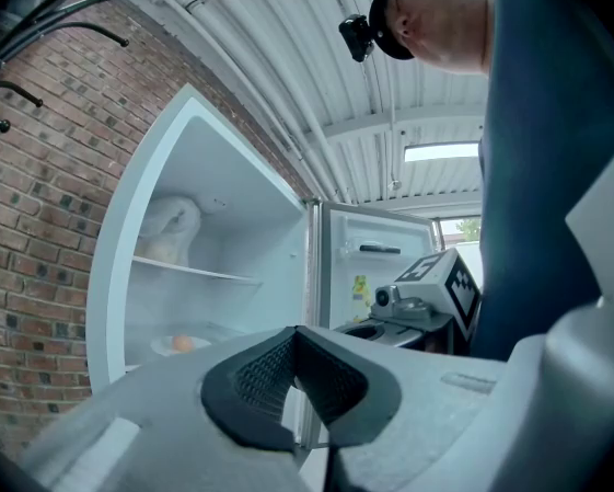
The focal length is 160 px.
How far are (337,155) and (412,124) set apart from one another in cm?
97.0

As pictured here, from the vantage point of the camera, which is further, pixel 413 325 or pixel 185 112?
pixel 185 112

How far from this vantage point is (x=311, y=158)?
167.2 centimetres

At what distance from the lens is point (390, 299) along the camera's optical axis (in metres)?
0.16

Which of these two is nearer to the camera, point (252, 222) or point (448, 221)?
point (252, 222)

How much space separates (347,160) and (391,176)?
747 mm

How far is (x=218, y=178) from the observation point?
34.0 cm

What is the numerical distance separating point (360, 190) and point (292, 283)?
266.0 centimetres

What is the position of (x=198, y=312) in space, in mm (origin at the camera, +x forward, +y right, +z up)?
(575, -444, -276)

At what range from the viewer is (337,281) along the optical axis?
458 millimetres

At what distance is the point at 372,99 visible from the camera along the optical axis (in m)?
1.25

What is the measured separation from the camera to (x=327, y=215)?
524mm

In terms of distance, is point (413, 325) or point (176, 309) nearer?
point (413, 325)

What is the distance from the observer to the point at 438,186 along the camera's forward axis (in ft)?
7.92

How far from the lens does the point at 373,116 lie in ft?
4.53

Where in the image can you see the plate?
(165, 345)

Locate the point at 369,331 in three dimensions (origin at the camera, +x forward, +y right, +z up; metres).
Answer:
(0.152, 0.064, -0.086)

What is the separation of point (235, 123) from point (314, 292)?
1295mm
